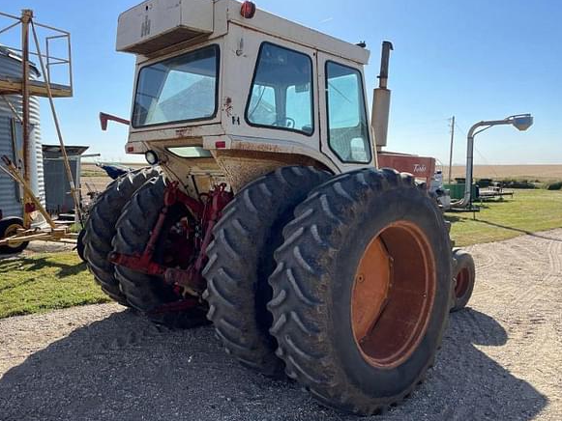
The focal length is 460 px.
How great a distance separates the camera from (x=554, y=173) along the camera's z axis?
2517 inches

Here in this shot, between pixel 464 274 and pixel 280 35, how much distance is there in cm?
367

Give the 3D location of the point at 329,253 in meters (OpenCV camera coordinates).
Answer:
(0.29, 0.26, 2.77)

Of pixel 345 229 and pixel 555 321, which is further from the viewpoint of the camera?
pixel 555 321

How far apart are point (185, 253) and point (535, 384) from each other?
3160 millimetres

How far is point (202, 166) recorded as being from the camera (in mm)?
3798

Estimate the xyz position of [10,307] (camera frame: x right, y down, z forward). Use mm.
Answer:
(-3276, 1175, 5512)

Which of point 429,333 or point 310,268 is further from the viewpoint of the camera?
point 429,333

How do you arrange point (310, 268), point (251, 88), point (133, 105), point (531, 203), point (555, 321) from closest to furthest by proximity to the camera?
point (310, 268) < point (251, 88) < point (133, 105) < point (555, 321) < point (531, 203)

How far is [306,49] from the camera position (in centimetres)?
368

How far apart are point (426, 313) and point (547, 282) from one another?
4645 mm

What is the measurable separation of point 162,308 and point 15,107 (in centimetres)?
973

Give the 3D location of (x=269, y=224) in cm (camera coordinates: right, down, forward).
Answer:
(-8, 9, 313)

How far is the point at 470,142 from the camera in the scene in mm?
18999

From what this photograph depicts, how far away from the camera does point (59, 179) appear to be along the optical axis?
1629 cm

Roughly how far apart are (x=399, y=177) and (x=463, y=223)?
1301 centimetres

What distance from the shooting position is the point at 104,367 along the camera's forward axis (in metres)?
3.85

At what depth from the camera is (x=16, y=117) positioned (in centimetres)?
1102

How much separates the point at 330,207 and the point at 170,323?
2.53 m

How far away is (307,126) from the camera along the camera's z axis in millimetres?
3644

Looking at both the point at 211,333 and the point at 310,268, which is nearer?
the point at 310,268

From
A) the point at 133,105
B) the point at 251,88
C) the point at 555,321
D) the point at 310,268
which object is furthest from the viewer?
the point at 555,321

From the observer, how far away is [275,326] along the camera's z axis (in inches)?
108
